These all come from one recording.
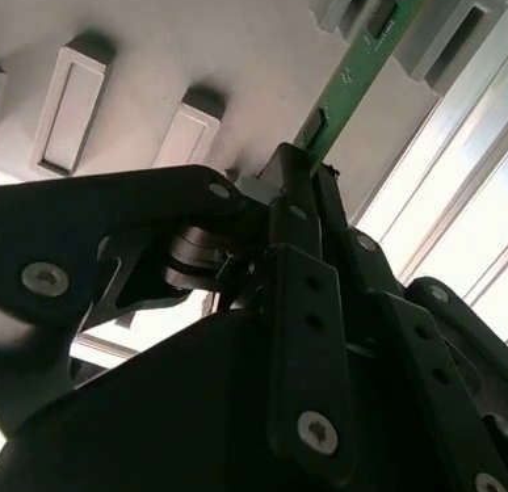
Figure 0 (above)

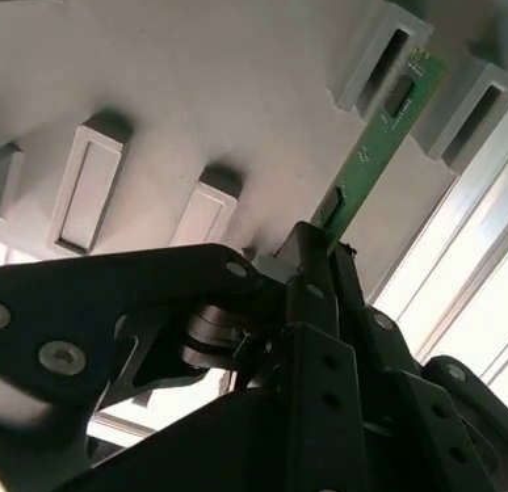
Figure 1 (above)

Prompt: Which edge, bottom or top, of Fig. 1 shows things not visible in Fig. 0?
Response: top

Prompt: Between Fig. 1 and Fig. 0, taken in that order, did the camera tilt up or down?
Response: down

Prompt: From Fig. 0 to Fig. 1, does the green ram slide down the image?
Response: yes

